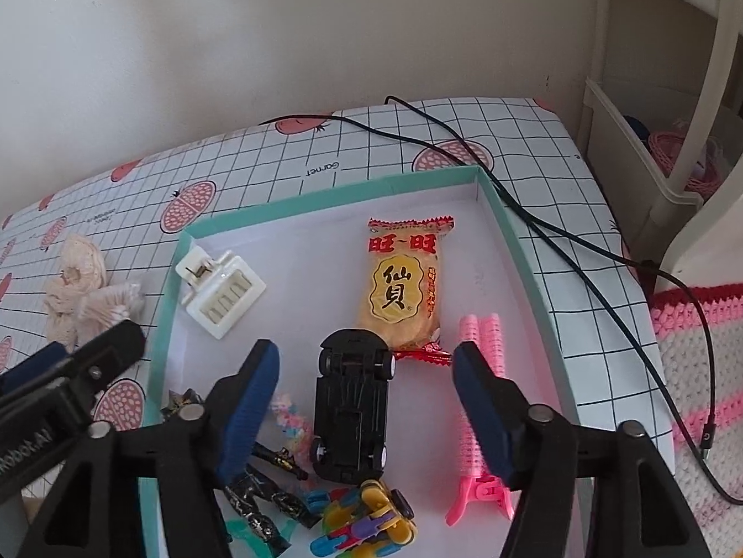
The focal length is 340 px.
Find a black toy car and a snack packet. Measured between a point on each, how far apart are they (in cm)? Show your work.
Black toy car: pixel (348, 450), depth ≈ 13.4 cm
Snack packet: pixel (398, 308), depth ≈ 17.2 cm
Gap across the image ≈ 6.5 cm
Depth gap = 17.2 - 13.4 = 3.8 cm
Distance = √(gap across the image² + depth gap²) = √(6.5² + 3.8²) = 7.5 cm
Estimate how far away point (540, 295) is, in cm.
15.8
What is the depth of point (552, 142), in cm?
26.6
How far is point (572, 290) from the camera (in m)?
0.186
